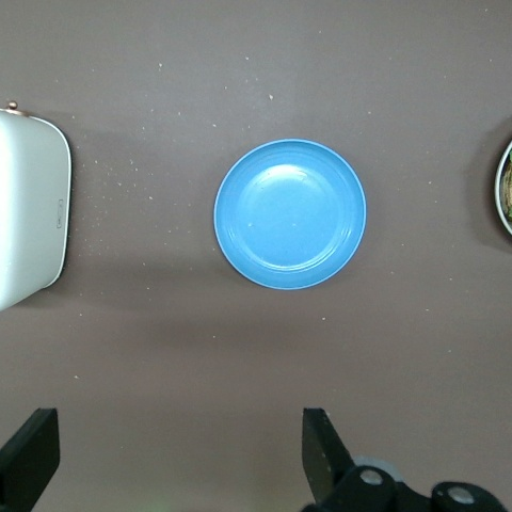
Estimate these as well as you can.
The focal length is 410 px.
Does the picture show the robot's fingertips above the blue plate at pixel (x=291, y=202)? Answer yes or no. no
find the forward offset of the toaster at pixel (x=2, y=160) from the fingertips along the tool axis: approx. 26 cm
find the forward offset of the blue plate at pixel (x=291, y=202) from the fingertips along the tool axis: approx. 40 cm
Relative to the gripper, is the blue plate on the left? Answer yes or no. no
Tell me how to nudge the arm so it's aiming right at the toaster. left: 19 cm, then up: 14 cm
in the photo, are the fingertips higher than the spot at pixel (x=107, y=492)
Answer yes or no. yes
